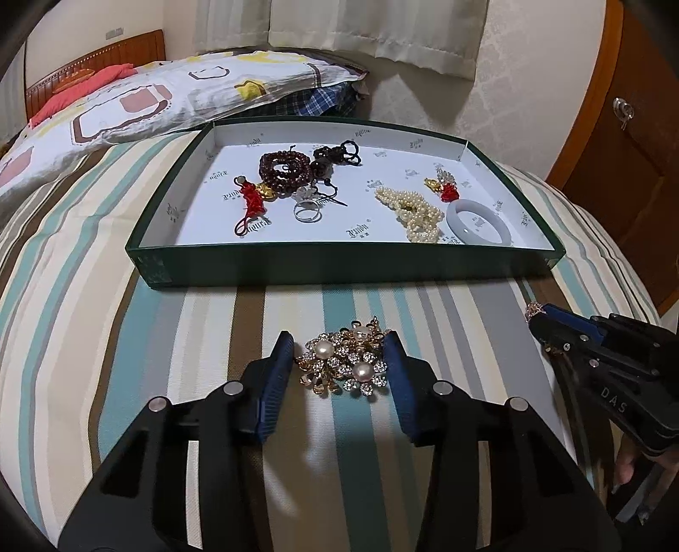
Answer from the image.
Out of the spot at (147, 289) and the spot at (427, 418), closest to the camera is the spot at (427, 418).
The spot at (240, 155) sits ten inches from the camera.
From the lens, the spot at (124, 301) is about five inches away.
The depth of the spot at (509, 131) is twenty-three inches.
